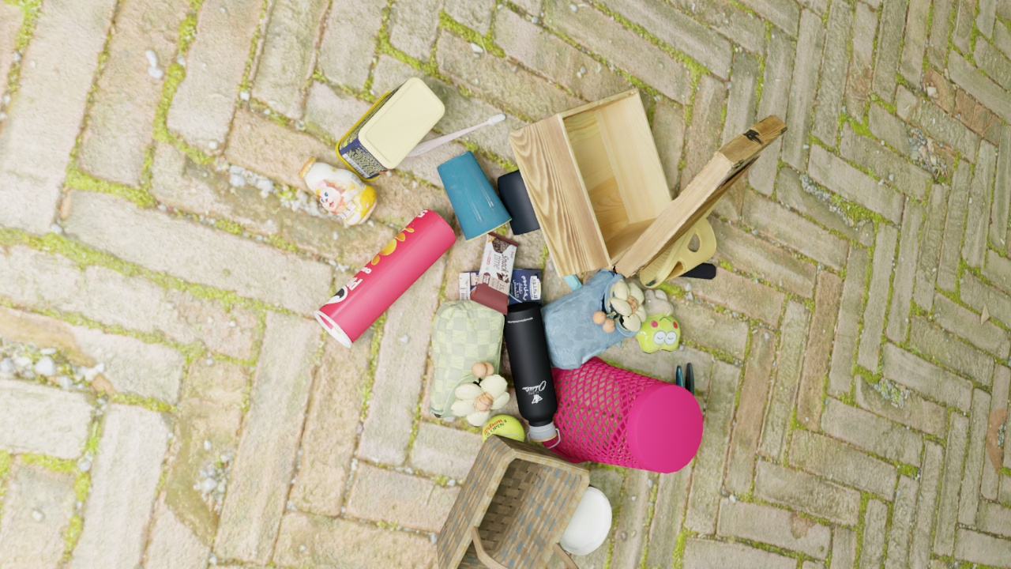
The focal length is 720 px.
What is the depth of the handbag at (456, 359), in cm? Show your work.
Edge pixels: (454, 300), (452, 418)
Real size across the view ≈ 17.2 cm
Size in pixels = √((454 - 452)² + (418 - 300)²) = 118 px
Distance = focal length × real size / size in pixels = 720 × 17.2 / 118 = 104.9 cm
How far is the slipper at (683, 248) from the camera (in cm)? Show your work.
Edge pixels: (644, 286), (711, 226)
Real size across the view ≈ 15.8 cm
Size in pixels = √((711 - 644)² + (286 - 226)²) = 90 px
Distance = focal length × real size / size in pixels = 720 × 15.8 / 90 = 126.4 cm
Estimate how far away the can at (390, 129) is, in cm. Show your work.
Edge pixels: (429, 88), (351, 170)
Real size across the view ≈ 15.9 cm
Size in pixels = √((429 - 351)² + (170 - 88)²) = 113 px
Distance = focal length × real size / size in pixels = 720 × 15.9 / 113 = 101.3 cm
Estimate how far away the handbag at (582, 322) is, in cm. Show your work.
Edge pixels: (547, 344), (641, 290)
Real size across the view ≈ 17.4 cm
Size in pixels = √((641 - 547)² + (344 - 290)²) = 108 px
Distance = focal length × real size / size in pixels = 720 × 17.4 / 108 = 116.0 cm
